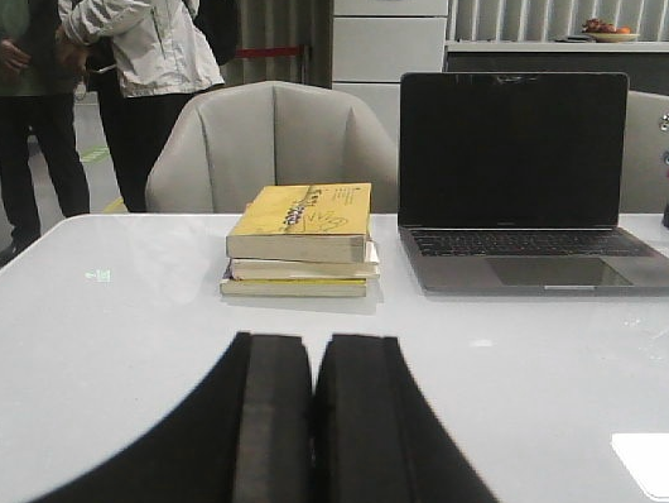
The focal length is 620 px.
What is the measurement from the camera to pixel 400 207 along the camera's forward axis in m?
0.852

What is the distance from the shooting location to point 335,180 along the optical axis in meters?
1.201

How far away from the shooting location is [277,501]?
7.3 cm

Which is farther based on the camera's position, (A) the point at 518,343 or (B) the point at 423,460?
(A) the point at 518,343

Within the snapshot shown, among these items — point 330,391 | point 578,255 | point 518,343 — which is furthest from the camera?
point 578,255

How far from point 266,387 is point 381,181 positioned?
41.65 inches

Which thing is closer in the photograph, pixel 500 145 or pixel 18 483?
pixel 18 483

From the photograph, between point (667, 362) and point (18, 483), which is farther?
point (667, 362)

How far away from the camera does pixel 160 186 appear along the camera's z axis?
1.076 m

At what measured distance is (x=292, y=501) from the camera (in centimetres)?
7.3

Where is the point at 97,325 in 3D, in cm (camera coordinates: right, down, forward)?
(-22.6, 7.1, 59.0)

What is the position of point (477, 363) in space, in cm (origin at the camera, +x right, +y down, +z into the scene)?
(12.1, 9.5, 53.2)

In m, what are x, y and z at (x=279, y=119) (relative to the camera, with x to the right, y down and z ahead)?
(-0.110, -0.263, 1.227)

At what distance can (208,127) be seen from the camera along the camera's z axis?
116.4cm

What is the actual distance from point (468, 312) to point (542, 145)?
0.330 metres

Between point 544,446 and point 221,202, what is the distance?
2.837ft

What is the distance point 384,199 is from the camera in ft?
3.744

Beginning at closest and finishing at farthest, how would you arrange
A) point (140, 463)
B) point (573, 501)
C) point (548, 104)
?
point (140, 463) < point (573, 501) < point (548, 104)

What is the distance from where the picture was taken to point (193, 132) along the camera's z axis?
114.8cm

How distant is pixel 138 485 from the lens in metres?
0.069

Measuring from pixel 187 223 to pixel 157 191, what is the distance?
213 millimetres

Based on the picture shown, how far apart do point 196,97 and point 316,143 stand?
0.833 ft

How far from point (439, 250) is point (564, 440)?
0.354 metres
